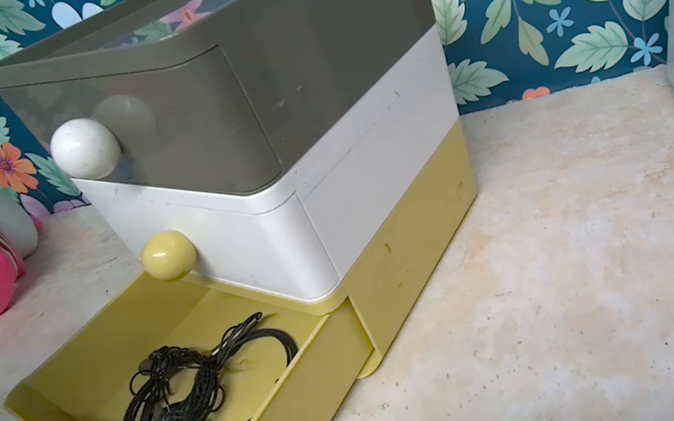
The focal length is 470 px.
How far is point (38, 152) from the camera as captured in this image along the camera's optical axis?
2.459 feet

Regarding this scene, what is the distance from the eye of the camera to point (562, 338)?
10.52 inches

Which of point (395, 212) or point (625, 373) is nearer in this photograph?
point (625, 373)

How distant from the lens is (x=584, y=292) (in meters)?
0.28

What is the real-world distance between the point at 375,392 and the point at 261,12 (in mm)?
213

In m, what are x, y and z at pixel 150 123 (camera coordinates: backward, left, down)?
(-0.248, 0.087, -0.039)

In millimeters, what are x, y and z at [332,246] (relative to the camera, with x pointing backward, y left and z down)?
(-260, 0, 18)

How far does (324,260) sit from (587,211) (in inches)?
8.56

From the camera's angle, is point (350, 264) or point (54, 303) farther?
point (54, 303)

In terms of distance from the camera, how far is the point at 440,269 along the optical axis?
13.93 inches

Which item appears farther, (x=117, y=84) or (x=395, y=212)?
(x=395, y=212)

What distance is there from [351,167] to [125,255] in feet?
1.33

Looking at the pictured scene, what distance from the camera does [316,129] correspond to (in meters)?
0.24

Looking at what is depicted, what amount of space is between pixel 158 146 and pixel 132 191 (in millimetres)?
55

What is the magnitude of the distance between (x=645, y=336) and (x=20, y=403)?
0.40 metres

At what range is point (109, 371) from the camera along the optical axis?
38.5cm

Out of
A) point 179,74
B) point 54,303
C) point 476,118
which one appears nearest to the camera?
point 179,74

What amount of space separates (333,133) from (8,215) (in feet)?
1.82

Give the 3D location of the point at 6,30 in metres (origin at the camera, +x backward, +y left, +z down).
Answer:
(-0.651, 0.384, -0.198)

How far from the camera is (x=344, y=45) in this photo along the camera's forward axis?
0.835 ft

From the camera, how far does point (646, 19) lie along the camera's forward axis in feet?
1.52

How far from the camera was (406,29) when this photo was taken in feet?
0.99

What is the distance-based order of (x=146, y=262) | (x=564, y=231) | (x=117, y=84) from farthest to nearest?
(x=564, y=231) → (x=146, y=262) → (x=117, y=84)
